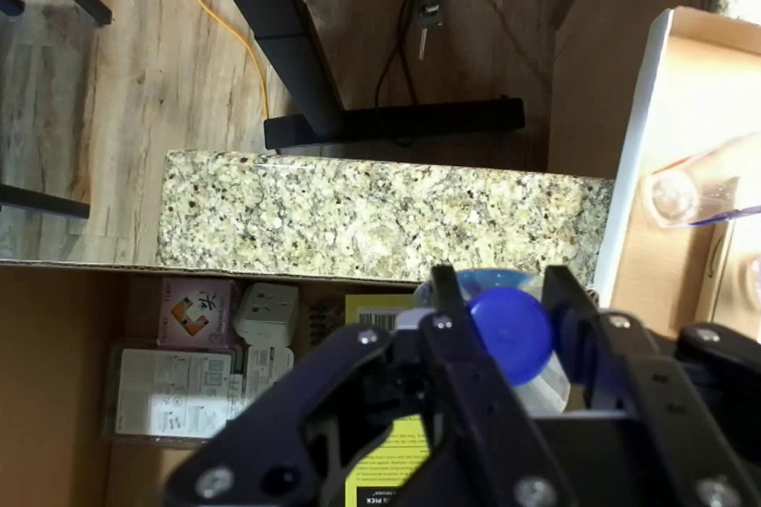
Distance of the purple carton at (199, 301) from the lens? 461 mm.
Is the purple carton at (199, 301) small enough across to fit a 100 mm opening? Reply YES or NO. YES.
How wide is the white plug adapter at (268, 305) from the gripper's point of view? 53 mm.
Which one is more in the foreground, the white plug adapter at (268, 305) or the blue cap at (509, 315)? The blue cap.
